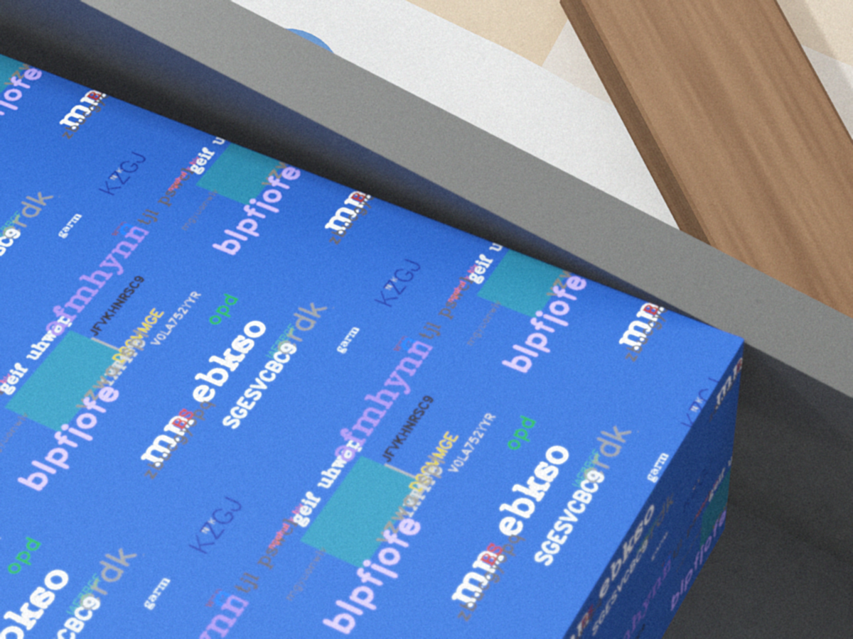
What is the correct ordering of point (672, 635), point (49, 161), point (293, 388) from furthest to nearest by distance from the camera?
point (672, 635) > point (49, 161) > point (293, 388)

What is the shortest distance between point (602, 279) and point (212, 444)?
69 millimetres

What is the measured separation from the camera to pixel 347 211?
1.215 ft

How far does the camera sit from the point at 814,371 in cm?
34.9

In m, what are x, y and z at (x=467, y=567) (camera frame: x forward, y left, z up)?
(0.323, -0.006, -0.036)

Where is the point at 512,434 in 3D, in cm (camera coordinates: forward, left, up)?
(33.8, -1.3, -1.8)

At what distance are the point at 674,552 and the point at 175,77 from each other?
116 millimetres

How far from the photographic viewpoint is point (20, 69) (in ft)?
1.30

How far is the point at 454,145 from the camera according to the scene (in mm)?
355

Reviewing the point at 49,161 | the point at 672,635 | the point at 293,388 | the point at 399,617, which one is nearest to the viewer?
the point at 399,617

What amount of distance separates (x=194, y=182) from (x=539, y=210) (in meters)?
0.06

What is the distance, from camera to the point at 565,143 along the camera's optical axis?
1.745ft

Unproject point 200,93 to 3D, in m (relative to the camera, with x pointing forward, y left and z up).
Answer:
(0.380, 0.039, 0.039)

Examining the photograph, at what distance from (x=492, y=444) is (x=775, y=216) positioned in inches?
7.28

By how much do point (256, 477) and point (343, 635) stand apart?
0.104 ft

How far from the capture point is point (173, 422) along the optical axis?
0.34 meters

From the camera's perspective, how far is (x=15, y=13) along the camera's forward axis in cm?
39.5

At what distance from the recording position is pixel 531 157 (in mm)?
355

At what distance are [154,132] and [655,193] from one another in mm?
177

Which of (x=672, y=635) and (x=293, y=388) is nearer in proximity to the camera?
(x=293, y=388)

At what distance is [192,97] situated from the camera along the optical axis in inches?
15.20

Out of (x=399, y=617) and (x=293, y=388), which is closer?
(x=399, y=617)
